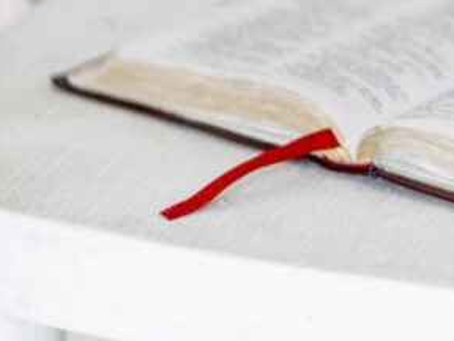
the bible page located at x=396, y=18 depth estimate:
85.7 cm
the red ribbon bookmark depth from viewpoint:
76.5 cm
